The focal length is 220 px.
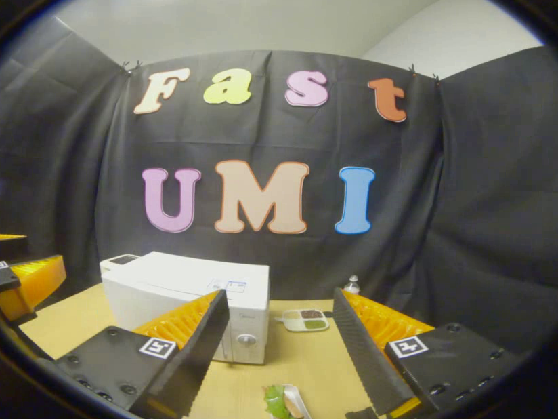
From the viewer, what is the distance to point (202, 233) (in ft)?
2.891

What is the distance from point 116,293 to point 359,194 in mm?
959

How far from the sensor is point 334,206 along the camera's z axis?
89.0cm

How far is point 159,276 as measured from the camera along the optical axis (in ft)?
1.617

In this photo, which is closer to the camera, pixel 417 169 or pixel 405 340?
pixel 405 340

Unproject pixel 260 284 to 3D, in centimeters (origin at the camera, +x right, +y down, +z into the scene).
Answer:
(-5.0, 22.5, 54.8)

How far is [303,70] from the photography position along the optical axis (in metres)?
0.871

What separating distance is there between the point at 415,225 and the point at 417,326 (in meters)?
1.018

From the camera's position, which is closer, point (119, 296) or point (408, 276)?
point (119, 296)

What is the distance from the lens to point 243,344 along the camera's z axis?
425 mm

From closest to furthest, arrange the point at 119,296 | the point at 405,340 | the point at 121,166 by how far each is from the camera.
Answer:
1. the point at 405,340
2. the point at 119,296
3. the point at 121,166

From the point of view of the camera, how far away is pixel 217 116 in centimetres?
87.3

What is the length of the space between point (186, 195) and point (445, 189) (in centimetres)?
121.0

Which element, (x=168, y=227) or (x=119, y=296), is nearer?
(x=119, y=296)

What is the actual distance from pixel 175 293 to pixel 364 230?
2.559 ft

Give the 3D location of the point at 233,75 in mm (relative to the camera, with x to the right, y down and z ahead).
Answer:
(-231, -741, 870)

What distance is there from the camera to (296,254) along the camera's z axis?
89.1 centimetres

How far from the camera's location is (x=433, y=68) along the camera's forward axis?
0.920 meters

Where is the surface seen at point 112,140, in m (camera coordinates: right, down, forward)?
(-0.889, -0.397, 0.851)

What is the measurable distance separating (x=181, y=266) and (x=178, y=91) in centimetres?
92.1

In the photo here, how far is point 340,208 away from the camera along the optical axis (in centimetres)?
89.2

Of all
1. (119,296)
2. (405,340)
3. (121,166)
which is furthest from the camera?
(121,166)

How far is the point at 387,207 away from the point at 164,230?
1008mm
